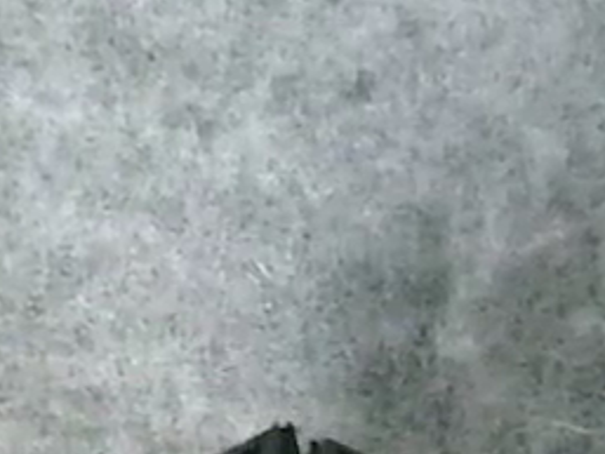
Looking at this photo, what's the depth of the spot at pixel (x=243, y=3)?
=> 6 in
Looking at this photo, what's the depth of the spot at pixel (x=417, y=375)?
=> 6 in
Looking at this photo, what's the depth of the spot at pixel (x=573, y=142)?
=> 6 in
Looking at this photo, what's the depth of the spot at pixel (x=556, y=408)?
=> 6 in
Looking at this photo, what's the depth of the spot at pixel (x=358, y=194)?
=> 6 in
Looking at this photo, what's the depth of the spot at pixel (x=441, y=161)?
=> 6 in
